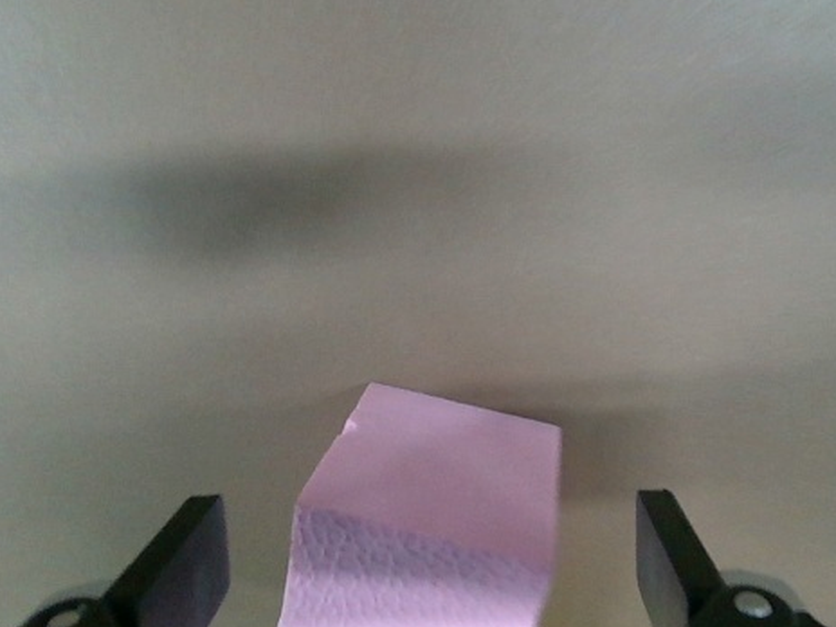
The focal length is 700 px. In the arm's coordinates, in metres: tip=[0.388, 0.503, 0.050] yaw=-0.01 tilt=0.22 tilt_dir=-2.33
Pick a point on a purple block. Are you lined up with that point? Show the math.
Purple block: pixel (422, 564)
Going straight down, the gripper lands at: (434, 501)
Error right in the image ≈ 0.002 m
Error up in the image ≈ -0.001 m
Image right, in the arm's axes = (cos(yaw), sin(yaw)) = (cos(-0.01), sin(-0.01)) = (1.000, -0.010)
Image up, in the arm's axes = (-sin(yaw), cos(yaw)) = (0.010, 1.000)
Move = error right × image right + error up × image up = 0.002 × (1.000, -0.010) + (-0.001) × (0.010, 1.000) = (0.002, -0.001) m
New position = tip + move = (0.388, 0.503) + (0.002, -0.001) = (0.390, 0.502) m
Distance to move = √(0.002² + (-0.001)²) = 0.002 m
Lined up (within 0.02 m)? 0.002 < 0.02, so yes
